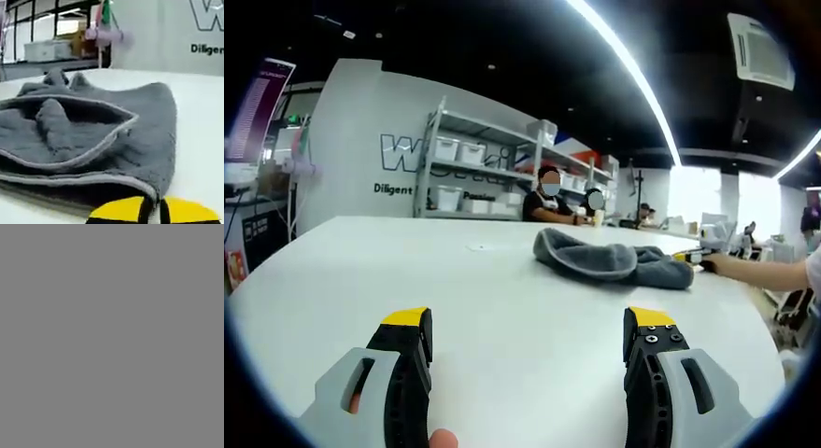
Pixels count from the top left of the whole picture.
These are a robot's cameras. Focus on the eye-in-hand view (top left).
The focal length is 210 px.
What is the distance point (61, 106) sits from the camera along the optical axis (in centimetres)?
24.5

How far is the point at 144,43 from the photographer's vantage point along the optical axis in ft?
9.009

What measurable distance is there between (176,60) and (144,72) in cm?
188.6

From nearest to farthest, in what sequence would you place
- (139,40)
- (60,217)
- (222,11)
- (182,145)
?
(60,217) → (182,145) → (222,11) → (139,40)

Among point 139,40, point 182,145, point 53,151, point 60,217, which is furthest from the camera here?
point 139,40

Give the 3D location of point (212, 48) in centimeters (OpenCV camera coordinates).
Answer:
(125.1, -81.2, 241.3)

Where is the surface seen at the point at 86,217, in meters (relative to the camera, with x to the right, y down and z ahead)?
(-0.020, 0.072, 0.135)

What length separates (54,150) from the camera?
0.182 m

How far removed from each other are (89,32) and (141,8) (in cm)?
81.7

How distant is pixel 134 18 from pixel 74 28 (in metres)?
2.065

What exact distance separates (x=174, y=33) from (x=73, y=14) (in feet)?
8.611

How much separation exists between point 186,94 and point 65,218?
1.504 ft

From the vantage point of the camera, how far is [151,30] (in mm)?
2648

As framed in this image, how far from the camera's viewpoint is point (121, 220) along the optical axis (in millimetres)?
84

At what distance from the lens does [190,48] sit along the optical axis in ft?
8.451

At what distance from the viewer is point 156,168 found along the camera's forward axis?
15.5 centimetres

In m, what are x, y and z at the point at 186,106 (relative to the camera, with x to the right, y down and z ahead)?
(0.144, -0.009, 0.402)

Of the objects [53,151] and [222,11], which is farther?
[222,11]

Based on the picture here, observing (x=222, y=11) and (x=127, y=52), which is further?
(x=127, y=52)

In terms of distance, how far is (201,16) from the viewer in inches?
93.74

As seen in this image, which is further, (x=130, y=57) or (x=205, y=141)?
(x=130, y=57)

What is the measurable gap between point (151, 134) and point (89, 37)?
2.418 meters

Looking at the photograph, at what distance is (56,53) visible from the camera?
2551 millimetres
